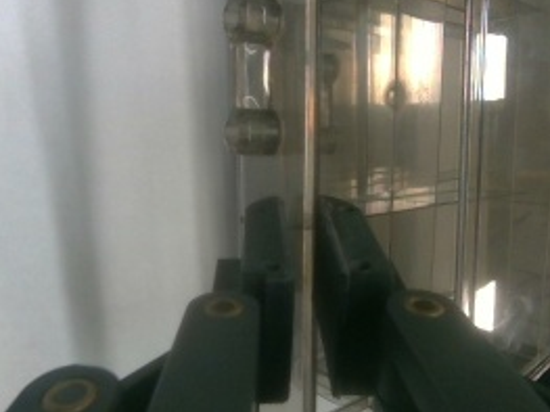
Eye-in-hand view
Is the camera more than 10 centimetres away from pixel <205, 327>? Return a boolean. false
depth from camera for pixel <47, 174>
Don't use digits. fifteen centimetres
Let me know the depth of pixel <76, 327>. Don't use digits. seventeen centimetres
does pixel <7, 120> sit further than 30 centimetres away from the lens
Return a boolean. false
Estimate the camera's range to pixel <128, 224>. Don't use digits. seventeen centimetres
depth of pixel <55, 28>
Don't use digits. fifteen centimetres
Please tell me the depth of pixel <143, 88> as seen from the camera. Don't use digits. seventeen centimetres
